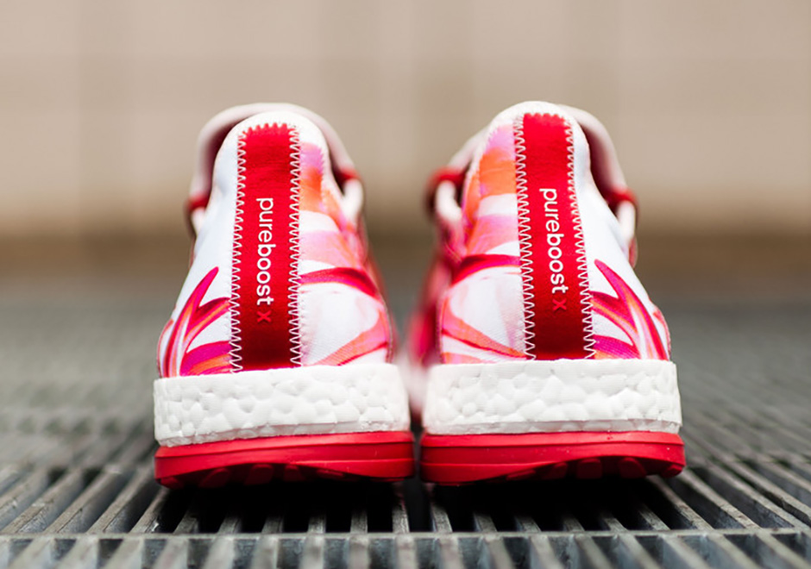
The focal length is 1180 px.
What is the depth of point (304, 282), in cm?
33.9
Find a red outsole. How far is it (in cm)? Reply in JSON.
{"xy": [550, 457], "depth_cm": 32.2}
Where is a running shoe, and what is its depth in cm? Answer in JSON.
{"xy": [279, 318], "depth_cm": 33.4}
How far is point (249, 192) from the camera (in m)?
0.349
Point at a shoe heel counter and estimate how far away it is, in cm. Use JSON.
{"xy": [522, 246], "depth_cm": 34.1}
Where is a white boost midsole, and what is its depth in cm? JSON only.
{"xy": [552, 396], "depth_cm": 32.7}
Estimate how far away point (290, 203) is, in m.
0.349
